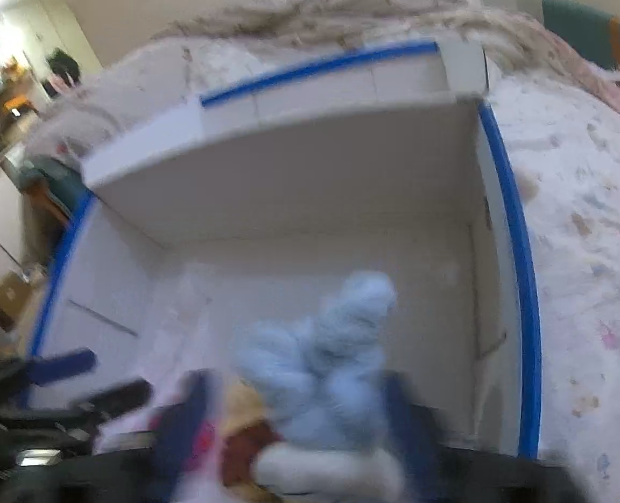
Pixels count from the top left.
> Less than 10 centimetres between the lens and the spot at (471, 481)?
yes
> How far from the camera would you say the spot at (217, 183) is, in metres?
0.253
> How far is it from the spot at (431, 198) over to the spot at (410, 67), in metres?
0.220
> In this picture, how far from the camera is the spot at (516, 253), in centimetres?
11.1
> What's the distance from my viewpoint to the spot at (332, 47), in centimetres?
104.4
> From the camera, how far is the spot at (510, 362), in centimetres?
10.6
